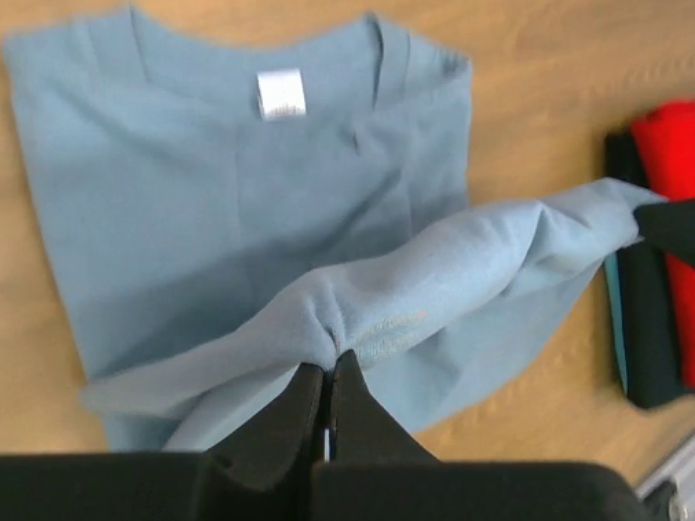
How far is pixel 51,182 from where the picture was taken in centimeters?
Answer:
It's roughly 25.6 cm from the lens.
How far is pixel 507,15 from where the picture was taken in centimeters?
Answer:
It's roughly 41.3 cm from the lens.
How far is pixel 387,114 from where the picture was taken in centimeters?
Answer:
It's roughly 35.1 cm from the lens.
